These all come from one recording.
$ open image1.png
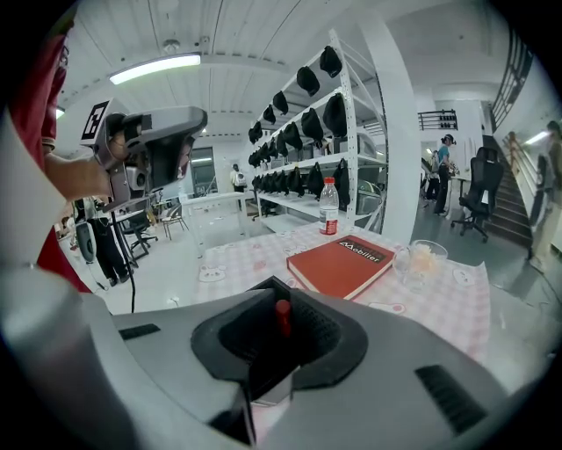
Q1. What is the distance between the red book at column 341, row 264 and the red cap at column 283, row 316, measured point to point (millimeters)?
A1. Around 241 mm.

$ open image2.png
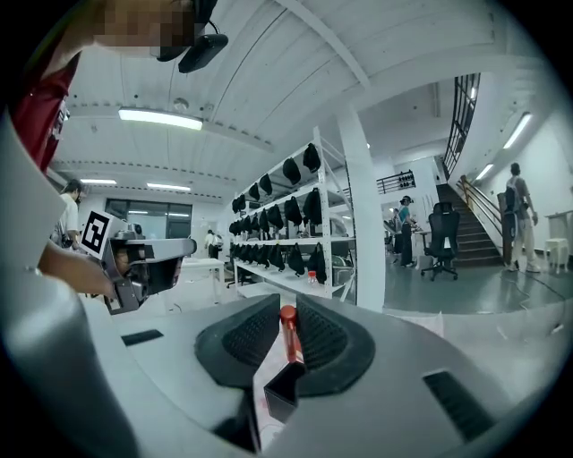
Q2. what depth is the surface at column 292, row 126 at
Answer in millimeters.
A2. I'd estimate 1969 mm.

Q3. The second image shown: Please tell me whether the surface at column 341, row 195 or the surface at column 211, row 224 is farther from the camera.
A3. Farther: the surface at column 211, row 224

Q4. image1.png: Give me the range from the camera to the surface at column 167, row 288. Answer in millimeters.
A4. 1207 mm.

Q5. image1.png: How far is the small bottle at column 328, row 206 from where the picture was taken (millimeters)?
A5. It's about 422 mm away.

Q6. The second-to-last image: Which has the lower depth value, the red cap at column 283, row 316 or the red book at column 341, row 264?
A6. The red cap is nearer the lens.

